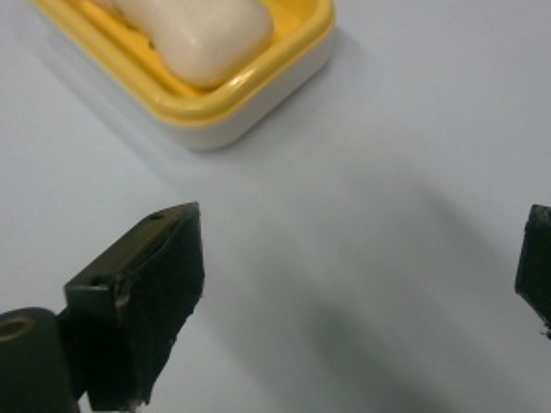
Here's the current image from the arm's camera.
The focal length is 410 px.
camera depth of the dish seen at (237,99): 160 millimetres.
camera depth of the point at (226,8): 165 millimetres.
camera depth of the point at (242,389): 153 millimetres.
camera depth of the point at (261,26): 168 millimetres.
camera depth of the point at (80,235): 179 millimetres.
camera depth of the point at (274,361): 156 millimetres.
